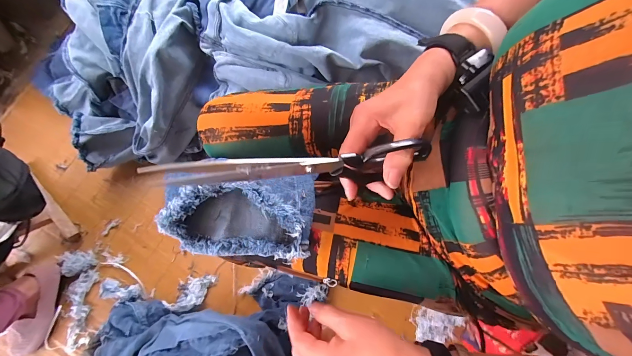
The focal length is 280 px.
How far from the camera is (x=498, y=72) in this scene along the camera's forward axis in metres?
0.229

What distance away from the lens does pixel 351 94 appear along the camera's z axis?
0.353 m

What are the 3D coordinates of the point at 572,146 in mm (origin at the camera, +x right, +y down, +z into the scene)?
(156, -19, 167)

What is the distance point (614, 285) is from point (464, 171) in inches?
6.31

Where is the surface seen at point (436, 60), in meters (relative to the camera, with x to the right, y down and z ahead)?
(0.123, -0.119, 0.280)

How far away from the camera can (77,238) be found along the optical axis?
742 millimetres

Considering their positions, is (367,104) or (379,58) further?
(379,58)

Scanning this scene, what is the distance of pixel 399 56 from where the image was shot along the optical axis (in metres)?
0.555

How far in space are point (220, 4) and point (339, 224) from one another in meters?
0.519

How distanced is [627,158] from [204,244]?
307 millimetres

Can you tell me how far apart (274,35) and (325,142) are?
0.310 metres

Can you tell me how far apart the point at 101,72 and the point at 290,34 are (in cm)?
48.1

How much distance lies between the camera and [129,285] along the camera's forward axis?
71.7cm

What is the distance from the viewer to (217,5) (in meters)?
0.559

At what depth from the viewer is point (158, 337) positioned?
62.5 centimetres

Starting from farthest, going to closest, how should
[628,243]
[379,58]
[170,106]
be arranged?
[170,106] > [379,58] > [628,243]

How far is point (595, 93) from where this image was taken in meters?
0.161

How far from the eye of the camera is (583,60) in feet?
0.552

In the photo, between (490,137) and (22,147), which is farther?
(22,147)

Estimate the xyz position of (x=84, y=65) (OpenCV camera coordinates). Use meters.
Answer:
(-0.545, -0.266, 0.648)

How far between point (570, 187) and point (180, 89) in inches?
26.90

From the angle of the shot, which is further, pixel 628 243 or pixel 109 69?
pixel 109 69

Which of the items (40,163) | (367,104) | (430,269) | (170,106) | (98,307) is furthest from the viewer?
(40,163)
